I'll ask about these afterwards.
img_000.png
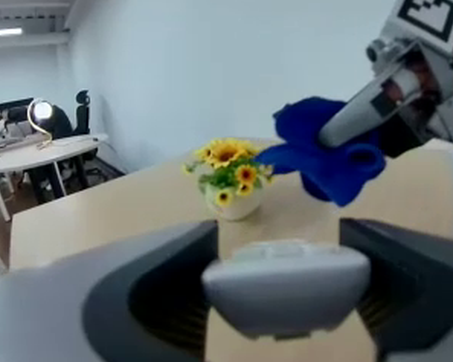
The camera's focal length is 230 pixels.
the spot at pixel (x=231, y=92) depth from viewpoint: 3.6 feet
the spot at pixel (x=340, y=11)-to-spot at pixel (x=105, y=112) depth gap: 6.9 feet
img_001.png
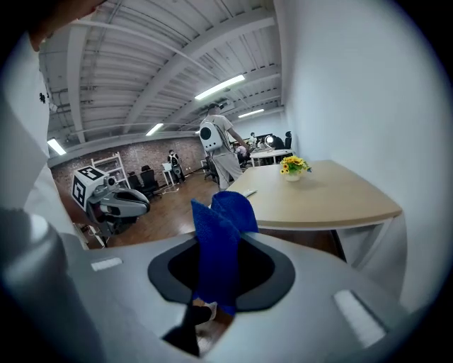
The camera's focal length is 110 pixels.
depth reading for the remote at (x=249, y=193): 2.1 feet
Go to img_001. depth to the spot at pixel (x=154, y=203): 9.2 feet
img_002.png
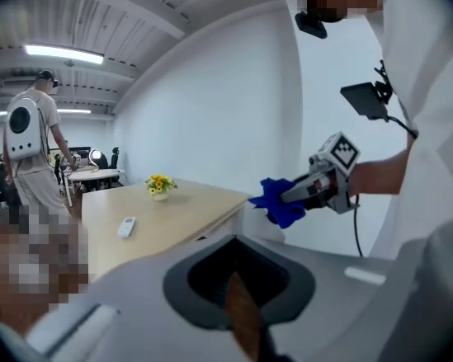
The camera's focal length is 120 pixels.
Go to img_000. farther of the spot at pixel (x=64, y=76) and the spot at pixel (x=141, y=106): the spot at pixel (x=64, y=76)
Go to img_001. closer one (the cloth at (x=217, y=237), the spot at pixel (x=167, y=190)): the cloth at (x=217, y=237)
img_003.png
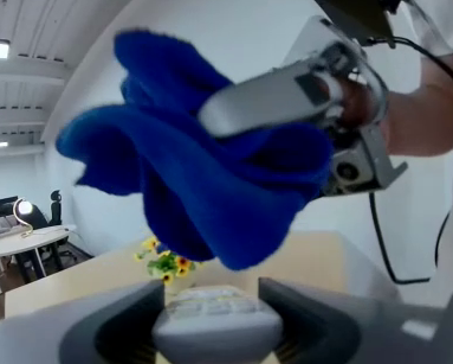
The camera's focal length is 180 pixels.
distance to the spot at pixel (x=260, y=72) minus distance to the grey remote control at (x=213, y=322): 2.4 feet
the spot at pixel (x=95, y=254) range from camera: 6.6 feet
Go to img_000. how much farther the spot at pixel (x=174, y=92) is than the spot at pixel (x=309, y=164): 4.1 feet
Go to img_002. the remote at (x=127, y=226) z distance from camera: 1.5 feet
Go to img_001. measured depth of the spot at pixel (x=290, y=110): 8.7 feet
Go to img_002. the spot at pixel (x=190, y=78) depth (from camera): 3.6 feet
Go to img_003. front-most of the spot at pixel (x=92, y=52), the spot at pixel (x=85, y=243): the spot at pixel (x=92, y=52)
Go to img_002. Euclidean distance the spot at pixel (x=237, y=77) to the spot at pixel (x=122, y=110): 11.3 feet
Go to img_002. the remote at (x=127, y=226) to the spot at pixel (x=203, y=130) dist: 3.3 feet
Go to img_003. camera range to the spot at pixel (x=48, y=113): 7.7 feet
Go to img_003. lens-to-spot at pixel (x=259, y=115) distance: 0.3 feet
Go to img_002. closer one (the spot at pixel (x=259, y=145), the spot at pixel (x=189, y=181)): the spot at pixel (x=259, y=145)
